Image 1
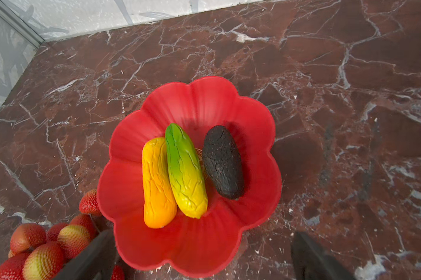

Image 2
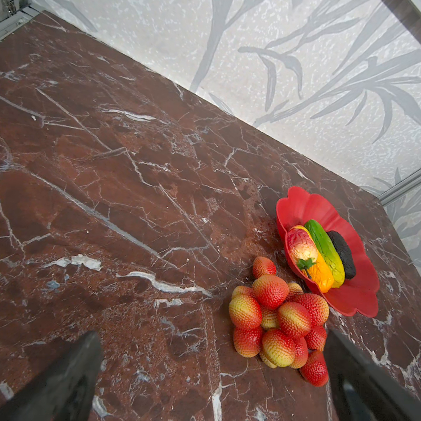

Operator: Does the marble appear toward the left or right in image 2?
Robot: Left
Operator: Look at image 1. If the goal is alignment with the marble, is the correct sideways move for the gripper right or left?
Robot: Right
